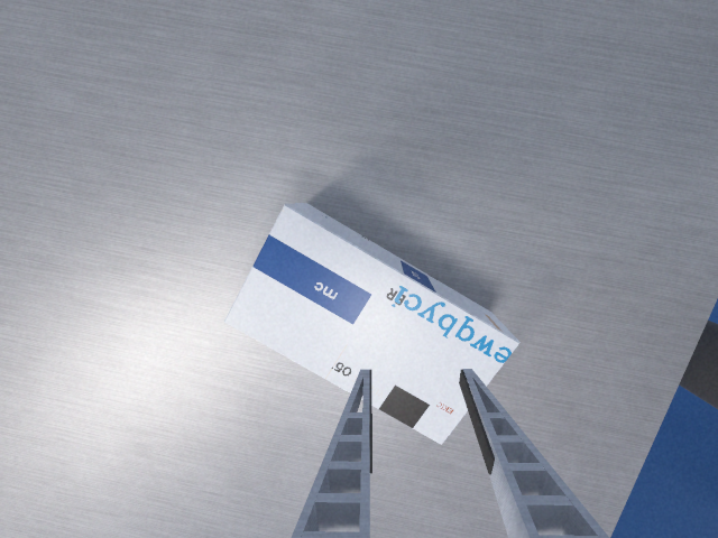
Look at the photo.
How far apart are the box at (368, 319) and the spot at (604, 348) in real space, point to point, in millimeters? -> 185 millimeters
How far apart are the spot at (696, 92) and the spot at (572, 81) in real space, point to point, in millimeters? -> 76 millimeters
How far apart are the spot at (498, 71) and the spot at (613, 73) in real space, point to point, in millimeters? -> 71 millimeters
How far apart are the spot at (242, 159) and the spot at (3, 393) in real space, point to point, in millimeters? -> 304 millimeters
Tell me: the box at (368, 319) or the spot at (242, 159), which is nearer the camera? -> the box at (368, 319)
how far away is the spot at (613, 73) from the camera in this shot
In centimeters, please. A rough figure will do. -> 21 centimeters
